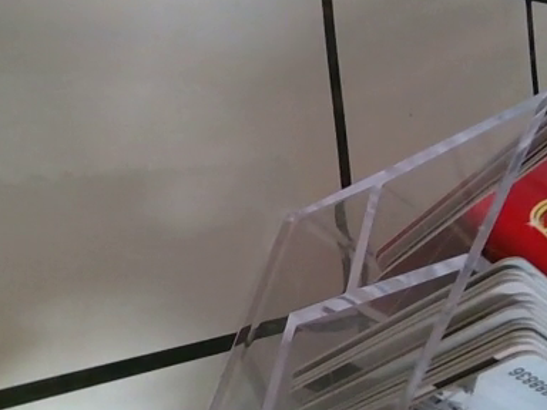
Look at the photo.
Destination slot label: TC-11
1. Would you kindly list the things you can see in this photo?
There is a clear plastic holder, a stack of pale cards, a red item with a yellow marking, and a light tiled surface with dark lines.
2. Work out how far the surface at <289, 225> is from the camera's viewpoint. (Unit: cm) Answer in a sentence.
I'd say 14.6 centimetres.
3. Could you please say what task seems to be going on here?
The camera seems to be positioned over a clear holder of cards, perhaps to pick up or put away a card.
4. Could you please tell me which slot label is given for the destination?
TC-11
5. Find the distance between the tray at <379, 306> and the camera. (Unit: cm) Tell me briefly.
Roughly 11.4 centimetres.
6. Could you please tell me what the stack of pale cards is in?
A clear plastic holder
